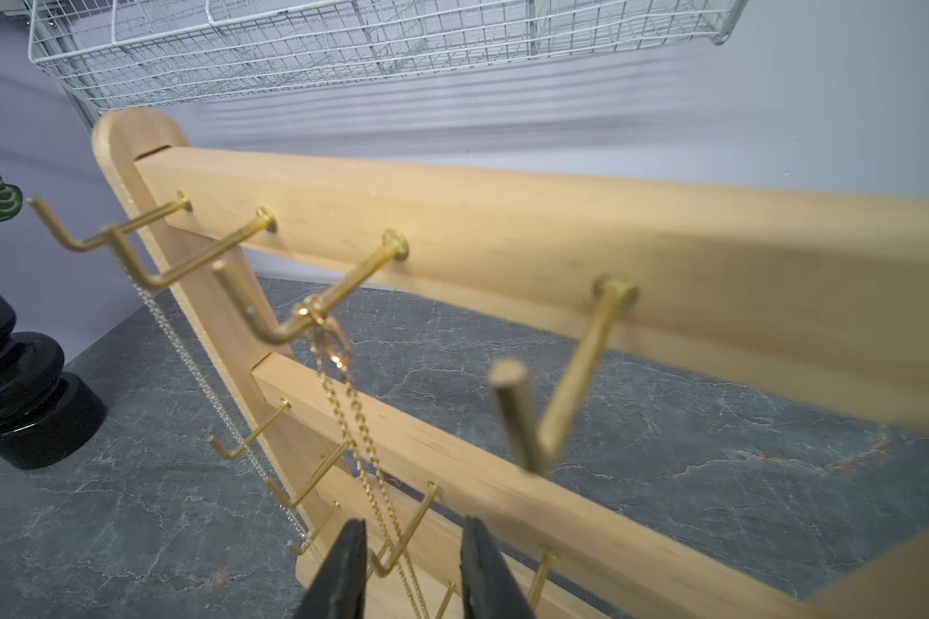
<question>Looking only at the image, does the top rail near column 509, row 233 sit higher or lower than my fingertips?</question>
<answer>Higher.</answer>
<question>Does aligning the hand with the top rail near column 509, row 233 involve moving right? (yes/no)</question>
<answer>Yes.</answer>
